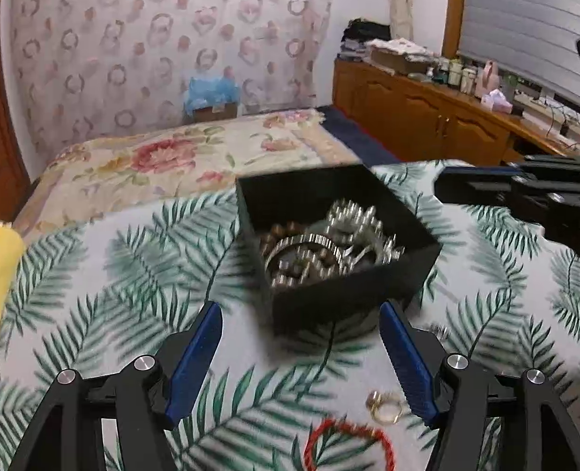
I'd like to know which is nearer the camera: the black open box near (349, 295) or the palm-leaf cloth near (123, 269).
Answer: The black open box
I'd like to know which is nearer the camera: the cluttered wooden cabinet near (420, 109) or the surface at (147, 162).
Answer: The surface at (147, 162)
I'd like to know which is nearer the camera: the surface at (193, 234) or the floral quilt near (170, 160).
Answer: The surface at (193, 234)
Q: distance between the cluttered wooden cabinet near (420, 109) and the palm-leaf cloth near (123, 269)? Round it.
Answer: 165 cm
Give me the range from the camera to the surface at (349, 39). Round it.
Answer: 182 cm
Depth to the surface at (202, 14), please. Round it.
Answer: 144 cm
